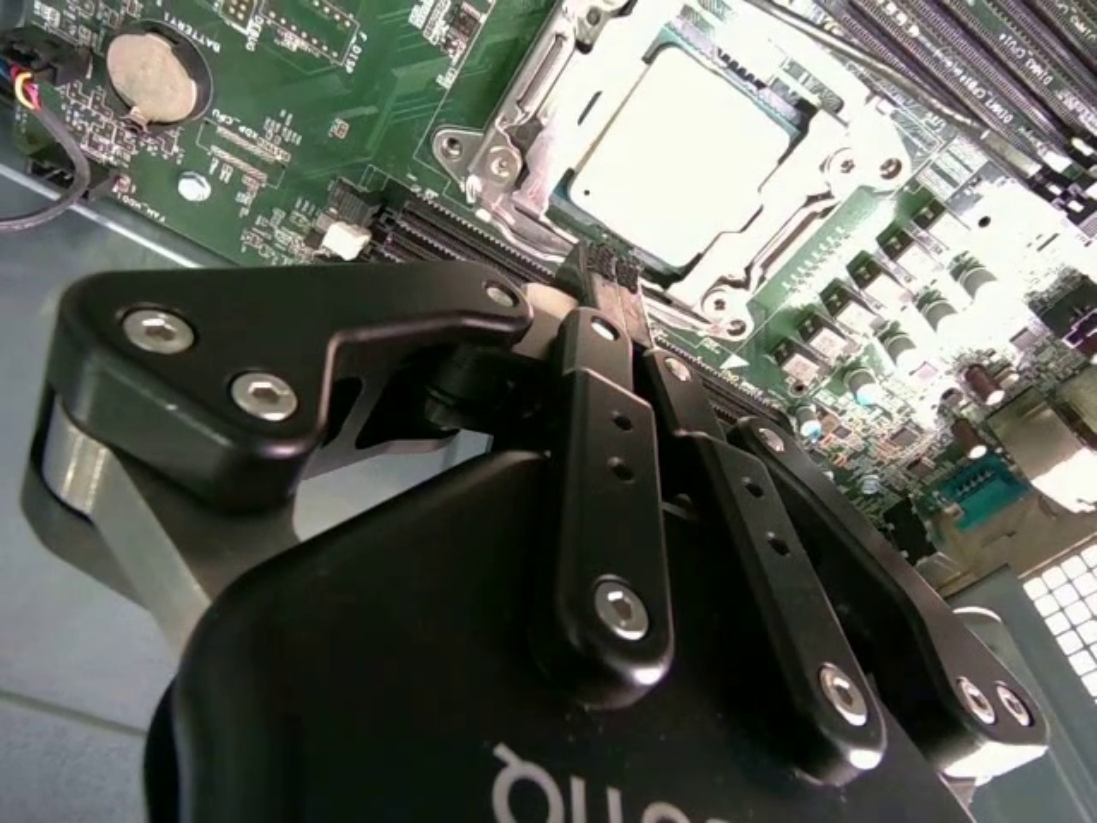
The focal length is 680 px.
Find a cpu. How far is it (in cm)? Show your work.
Location: (686, 155)
Edges: (631, 241), (736, 89)
Size in pixels = √((736 - 631)² + (241 - 89)²) = 185 px
Real size ≈ 4.3 cm
Depth = focal length · real size / size in pixels = 680 · 4.3 / 185 = 15.8 cm
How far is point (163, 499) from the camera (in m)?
0.072
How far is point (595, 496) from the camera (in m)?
0.082
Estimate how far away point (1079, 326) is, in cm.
18.7
